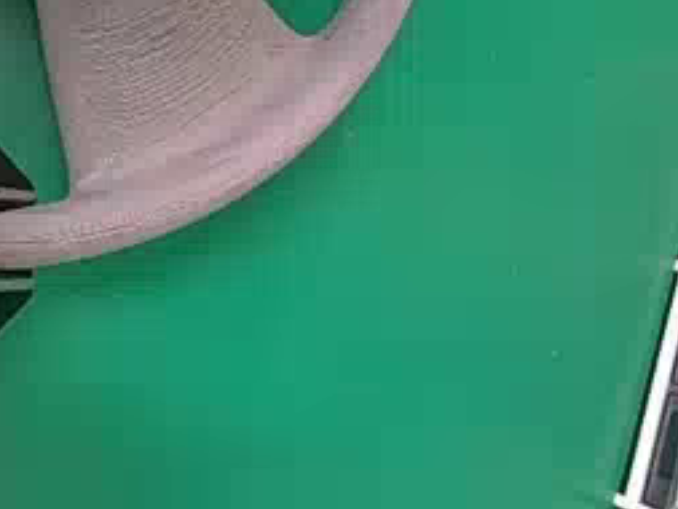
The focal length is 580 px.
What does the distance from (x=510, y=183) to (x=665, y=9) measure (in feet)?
0.545

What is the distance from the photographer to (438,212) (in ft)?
1.021

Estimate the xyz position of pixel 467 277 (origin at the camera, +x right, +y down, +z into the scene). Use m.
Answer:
(0.068, 0.012, 0.325)

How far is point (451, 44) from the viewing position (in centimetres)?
30.8

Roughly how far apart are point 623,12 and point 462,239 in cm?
17.9

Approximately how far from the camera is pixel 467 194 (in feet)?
1.048

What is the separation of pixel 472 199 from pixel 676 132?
172 millimetres

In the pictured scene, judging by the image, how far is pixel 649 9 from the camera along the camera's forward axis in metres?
0.377

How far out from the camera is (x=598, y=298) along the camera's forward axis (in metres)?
0.378

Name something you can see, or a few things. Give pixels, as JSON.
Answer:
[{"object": "wheel", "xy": [138, 73]}]

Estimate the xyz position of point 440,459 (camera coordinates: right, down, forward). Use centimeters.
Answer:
(5.4, 11.2, 32.8)

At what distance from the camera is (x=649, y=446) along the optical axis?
0.405m

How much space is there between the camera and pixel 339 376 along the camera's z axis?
292mm

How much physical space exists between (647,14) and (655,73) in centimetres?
3.6

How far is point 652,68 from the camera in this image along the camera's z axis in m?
0.383
